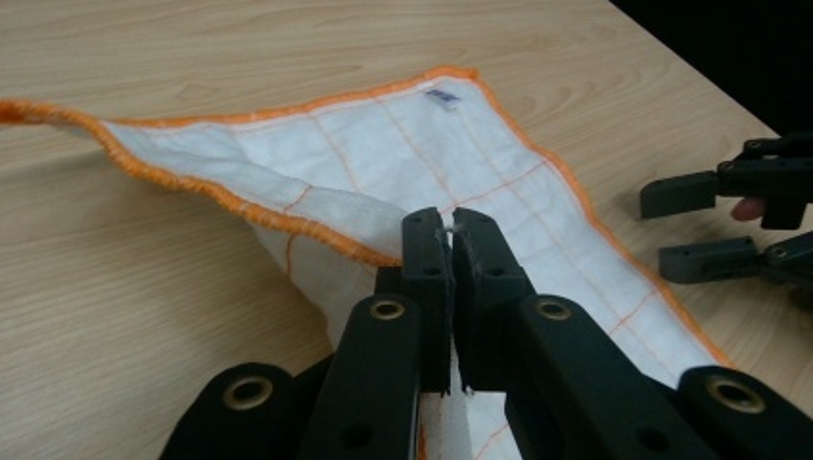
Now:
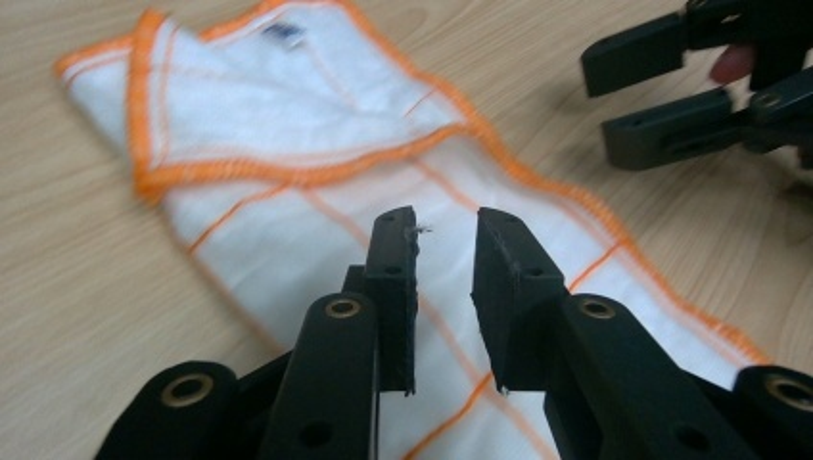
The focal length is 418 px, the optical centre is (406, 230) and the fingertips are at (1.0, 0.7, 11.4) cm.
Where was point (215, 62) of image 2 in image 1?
[396, 109]
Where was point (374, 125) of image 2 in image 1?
[505, 177]
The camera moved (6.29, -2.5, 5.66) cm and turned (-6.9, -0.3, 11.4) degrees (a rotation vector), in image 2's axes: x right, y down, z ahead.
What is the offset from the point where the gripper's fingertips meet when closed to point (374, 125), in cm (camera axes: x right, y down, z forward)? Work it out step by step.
Match in image 1: (505, 177)
Lens distortion: small
With the camera's turn undone = (505, 177) rotated by (6.9, 0.3, -11.4) degrees = (492, 106)
Parallax in x = 492 − 374 = 118 px
Pixels from centre = 492 − 406 = 86 px
Depth = (focal length × move right − pixels from centre × move ahead) ÷ parallax = (418 × 6.29 − 86 × 5.66) ÷ 118 = (2629.22 − 486.76) ÷ 118 = 2142.46 ÷ 118 = 18.2 cm
Right of the camera = (x − centre x) × depth ÷ focal length = (374 − 406) × 18.2 ÷ 418 = -1.4 cm
Down from the camera = (y − centre y) × depth ÷ focal length = (125 − 230) × 18.2 ÷ 418 = -4.6 cm
Offset = (right, down, depth) − fingertips = (-1.4, -4.6, 18.2) − (1.0, 0.7, 11.4) = (-2.4, -5.3, 6.8) cm
Between the fingers? no
